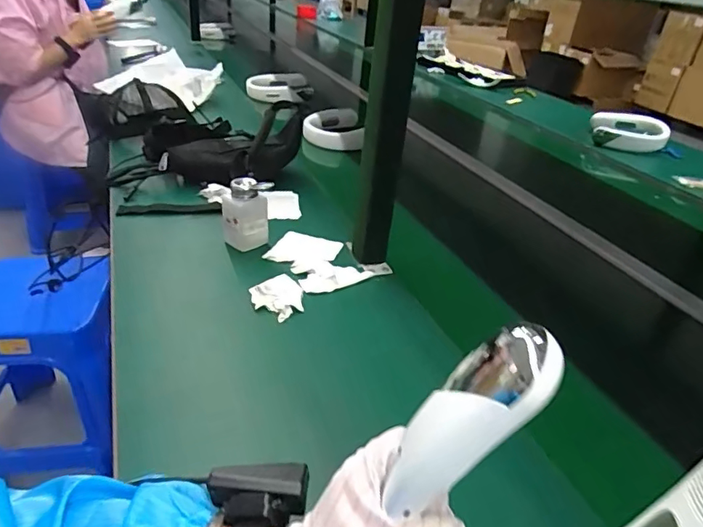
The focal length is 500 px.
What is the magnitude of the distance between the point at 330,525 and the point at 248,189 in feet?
1.706

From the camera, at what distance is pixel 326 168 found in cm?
128.4

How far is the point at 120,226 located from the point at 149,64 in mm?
873

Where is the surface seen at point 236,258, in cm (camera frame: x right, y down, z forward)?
(-17.6, -0.7, 75.6)

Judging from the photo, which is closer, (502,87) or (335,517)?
(335,517)

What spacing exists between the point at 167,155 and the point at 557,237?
4.043 ft

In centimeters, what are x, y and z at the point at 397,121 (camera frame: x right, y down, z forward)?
(6.3, -19.4, 67.7)

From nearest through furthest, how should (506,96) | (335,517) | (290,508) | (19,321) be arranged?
(335,517) → (290,508) → (19,321) → (506,96)

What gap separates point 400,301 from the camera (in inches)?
26.97

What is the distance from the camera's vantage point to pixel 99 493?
0.355 metres

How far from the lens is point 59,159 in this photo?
184.1 centimetres

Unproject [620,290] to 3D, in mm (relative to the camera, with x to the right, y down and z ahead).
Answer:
(865, 88, 1591)

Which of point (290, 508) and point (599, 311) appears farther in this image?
point (599, 311)

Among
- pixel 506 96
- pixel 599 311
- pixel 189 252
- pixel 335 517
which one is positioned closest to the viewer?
pixel 335 517

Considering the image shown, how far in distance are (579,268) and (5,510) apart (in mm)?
1639

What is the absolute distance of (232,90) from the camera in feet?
5.304

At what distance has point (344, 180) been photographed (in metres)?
1.296

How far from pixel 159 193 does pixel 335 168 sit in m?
0.487

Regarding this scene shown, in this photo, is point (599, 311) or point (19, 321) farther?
point (599, 311)

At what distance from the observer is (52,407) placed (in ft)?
4.751

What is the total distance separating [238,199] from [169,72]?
2.978 ft

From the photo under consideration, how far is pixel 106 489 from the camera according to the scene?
358 millimetres

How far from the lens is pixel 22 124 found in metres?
1.821
